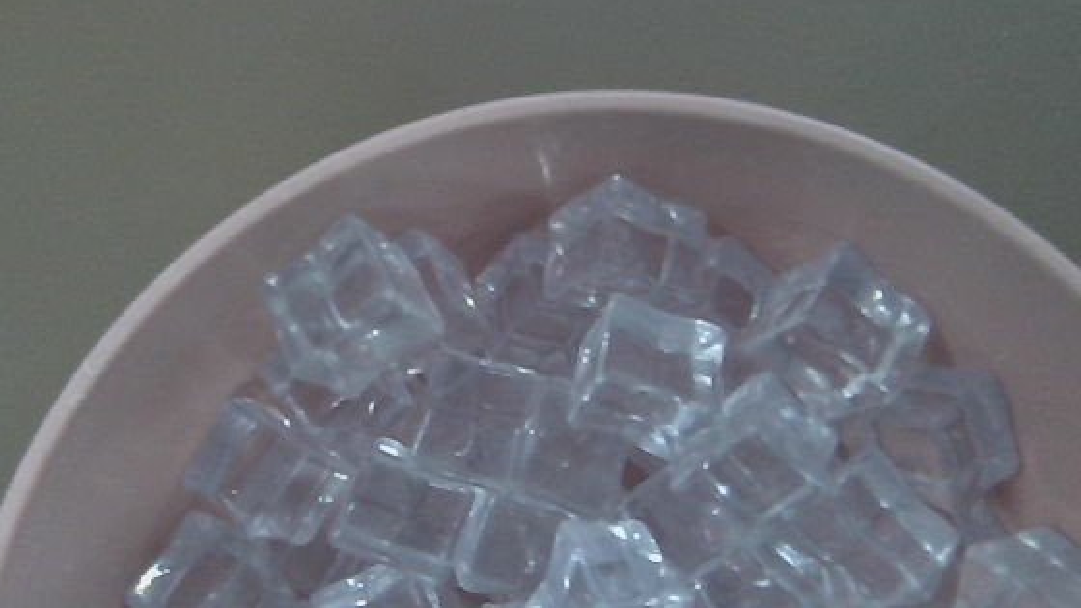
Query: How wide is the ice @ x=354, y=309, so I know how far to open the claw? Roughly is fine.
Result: 3 centimeters, roughly.
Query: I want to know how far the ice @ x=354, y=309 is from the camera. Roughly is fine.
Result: About 16 centimeters from the camera.
